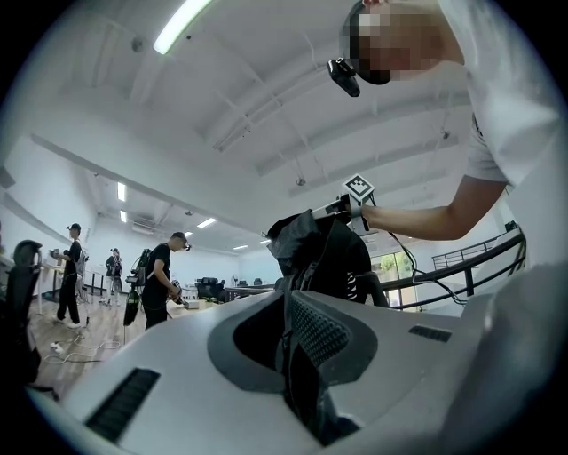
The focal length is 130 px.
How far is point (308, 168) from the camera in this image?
320.4cm

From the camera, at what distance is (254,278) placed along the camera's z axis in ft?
19.283

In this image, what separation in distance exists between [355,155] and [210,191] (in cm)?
336.1

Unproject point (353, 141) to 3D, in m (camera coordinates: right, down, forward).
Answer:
(1.537, -1.888, 2.525)

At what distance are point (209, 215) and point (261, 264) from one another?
14.280 feet

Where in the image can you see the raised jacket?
(323, 253)

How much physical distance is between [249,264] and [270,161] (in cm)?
475.1

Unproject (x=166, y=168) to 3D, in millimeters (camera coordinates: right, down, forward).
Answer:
(-1637, -798, 1415)

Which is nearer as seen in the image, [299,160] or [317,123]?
[317,123]

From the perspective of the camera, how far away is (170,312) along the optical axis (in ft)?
3.424

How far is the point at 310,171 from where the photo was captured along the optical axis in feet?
10.826

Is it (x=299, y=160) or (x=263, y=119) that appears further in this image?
(x=299, y=160)

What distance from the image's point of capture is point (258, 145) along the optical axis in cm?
241.1

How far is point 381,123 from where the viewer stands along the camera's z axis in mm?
1789

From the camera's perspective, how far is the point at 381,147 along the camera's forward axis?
8.621 feet

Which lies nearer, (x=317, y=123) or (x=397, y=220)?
(x=397, y=220)

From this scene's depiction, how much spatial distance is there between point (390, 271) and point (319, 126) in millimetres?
7110

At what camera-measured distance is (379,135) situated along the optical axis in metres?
2.283
